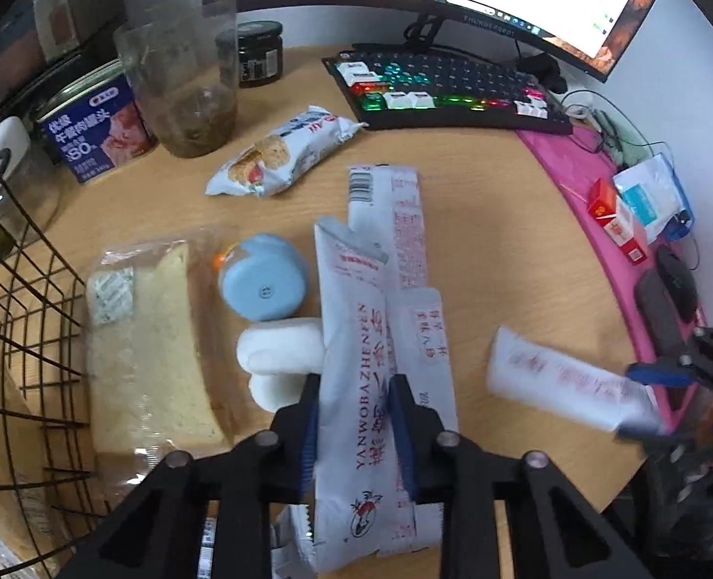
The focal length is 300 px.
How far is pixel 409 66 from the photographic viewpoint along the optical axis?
24.6cm

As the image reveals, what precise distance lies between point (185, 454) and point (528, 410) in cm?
18.2

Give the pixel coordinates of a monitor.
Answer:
[542, 4]

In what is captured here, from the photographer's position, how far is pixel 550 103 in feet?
0.93

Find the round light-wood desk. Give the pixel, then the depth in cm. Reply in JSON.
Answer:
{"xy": [503, 239], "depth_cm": 20.5}

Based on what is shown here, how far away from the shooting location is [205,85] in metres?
0.15

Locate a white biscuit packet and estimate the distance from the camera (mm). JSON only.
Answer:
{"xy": [283, 150], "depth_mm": 173}

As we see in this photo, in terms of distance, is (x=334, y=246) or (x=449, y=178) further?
(x=449, y=178)

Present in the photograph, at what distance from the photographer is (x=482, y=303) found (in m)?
0.18

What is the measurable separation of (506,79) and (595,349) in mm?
327

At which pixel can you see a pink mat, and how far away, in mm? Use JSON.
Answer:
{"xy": [577, 175], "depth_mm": 265}

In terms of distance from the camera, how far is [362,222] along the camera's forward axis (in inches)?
7.01

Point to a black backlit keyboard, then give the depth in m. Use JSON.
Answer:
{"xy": [444, 92], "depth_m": 0.241}

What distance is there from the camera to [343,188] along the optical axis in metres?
0.20

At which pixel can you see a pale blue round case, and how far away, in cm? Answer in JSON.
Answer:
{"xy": [264, 278], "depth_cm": 12.8}

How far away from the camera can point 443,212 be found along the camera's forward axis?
0.20 metres

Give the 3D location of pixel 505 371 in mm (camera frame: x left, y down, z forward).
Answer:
(-90, 49, 162)

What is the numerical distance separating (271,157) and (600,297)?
0.28m

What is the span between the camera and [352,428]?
102mm

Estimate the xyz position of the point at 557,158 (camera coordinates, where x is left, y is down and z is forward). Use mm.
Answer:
(-234, -154, 269)

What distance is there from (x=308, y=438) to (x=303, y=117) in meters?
0.21

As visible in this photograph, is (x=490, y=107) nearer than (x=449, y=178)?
No

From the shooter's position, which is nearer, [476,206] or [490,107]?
[476,206]
